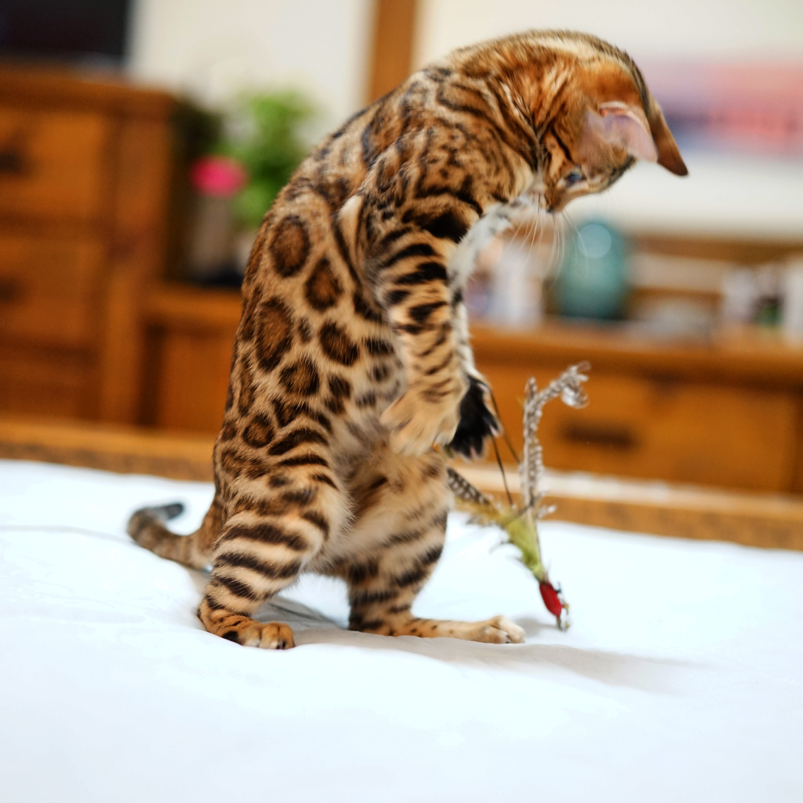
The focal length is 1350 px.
For a two-finger grasp, how wide is the feather cat toy? Answer: 60 mm
Could a parallel gripper set to 220 mm close around the bengal cat? Answer: yes
Can you tell how far the feather cat toy is from the camera? Answer: 854 mm
How far off is the bengal cat from whoever took this picture? Answer: 809 mm
